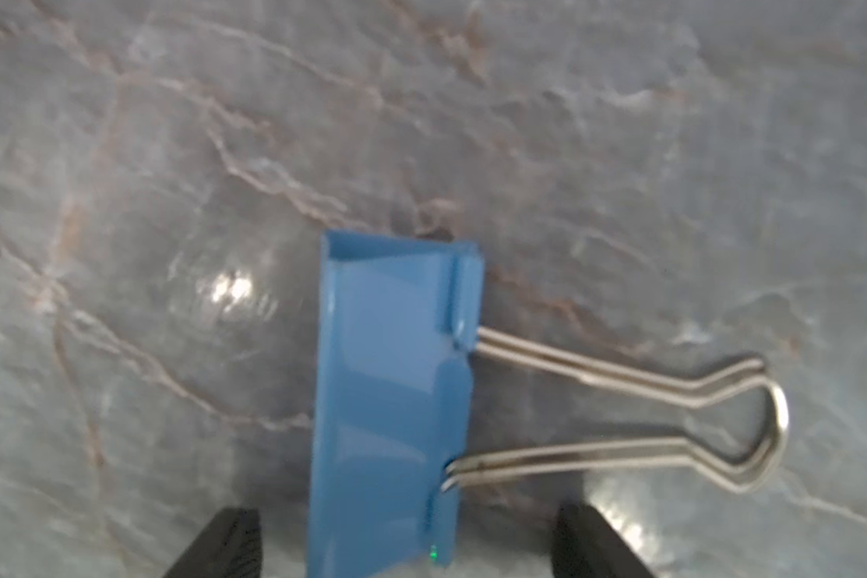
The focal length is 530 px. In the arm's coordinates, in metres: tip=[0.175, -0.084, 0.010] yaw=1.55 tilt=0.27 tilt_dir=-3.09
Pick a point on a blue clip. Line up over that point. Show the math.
Blue clip: pixel (388, 408)
Going straight down, the gripper lands at: (395, 533)
Gap right in the image ~ -0.001 m
Gap up in the image ~ 0.027 m
Image right, in the arm's axes = (cos(yaw), sin(yaw)) = (cos(1.55), sin(1.55)) = (0.021, 1.000)
Image up, in the arm's axes = (-sin(yaw), cos(yaw)) = (-1.000, 0.021)
Move = gap right * image right + gap up * image up = -0.001 * (0.021, 1.000) + 0.027 * (-1.000, 0.021) = (-0.027, 0.000) m
Goal = tip + move = (0.175, -0.084) + (-0.027, 0.000) = (0.148, -0.084) m
Distance to move = sqrt((-0.027)**2 + 0.000**2) = 0.027 m
Lined up to begin with (within 0.02 m)? 0.027 >= 0.02, so no
